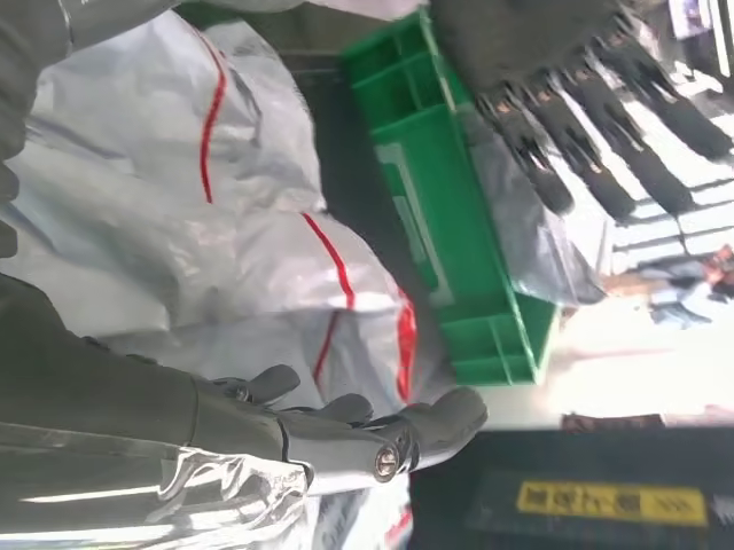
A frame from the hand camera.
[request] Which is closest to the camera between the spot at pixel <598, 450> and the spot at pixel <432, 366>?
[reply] spot at pixel <598, 450>
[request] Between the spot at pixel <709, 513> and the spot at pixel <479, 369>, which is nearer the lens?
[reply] spot at pixel <709, 513>
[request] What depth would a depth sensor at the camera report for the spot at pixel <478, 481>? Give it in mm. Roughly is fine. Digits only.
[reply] 339
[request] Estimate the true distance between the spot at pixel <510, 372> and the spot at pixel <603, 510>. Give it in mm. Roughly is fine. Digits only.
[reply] 281
